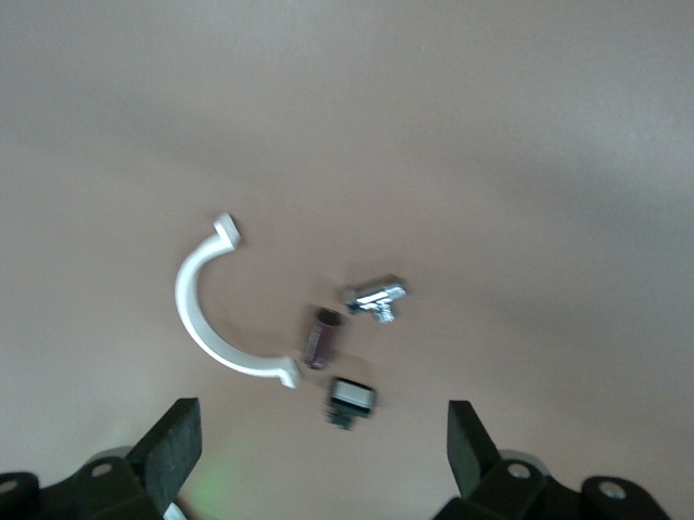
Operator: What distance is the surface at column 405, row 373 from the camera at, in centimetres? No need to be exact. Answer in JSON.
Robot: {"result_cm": 47}
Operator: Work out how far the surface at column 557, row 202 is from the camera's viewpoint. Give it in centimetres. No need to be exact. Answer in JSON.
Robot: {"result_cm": 37}
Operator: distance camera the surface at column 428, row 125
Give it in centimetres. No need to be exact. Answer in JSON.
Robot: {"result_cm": 36}
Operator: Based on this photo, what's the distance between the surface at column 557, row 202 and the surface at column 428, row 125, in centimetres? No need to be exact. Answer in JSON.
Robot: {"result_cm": 13}
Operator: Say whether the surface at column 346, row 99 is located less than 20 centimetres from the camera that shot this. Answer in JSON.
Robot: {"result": false}
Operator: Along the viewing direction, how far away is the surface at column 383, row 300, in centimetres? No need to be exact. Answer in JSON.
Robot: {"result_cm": 41}
